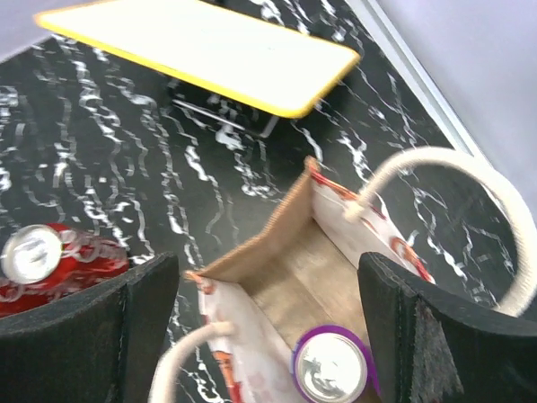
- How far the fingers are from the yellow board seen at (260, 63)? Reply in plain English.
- The yellow board seen at (260, 63) sits 10.7 in from the gripper's fingertips.
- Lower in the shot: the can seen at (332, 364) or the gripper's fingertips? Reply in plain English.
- The can seen at (332, 364) is lower in the shot.
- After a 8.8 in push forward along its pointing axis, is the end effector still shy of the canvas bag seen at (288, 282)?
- no
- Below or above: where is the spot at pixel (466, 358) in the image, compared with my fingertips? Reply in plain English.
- In the image, the spot at pixel (466, 358) is below the fingertips.
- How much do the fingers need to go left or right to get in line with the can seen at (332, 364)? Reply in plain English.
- Measured left/right from the fingertips, the can seen at (332, 364) sits 1.7 in right.
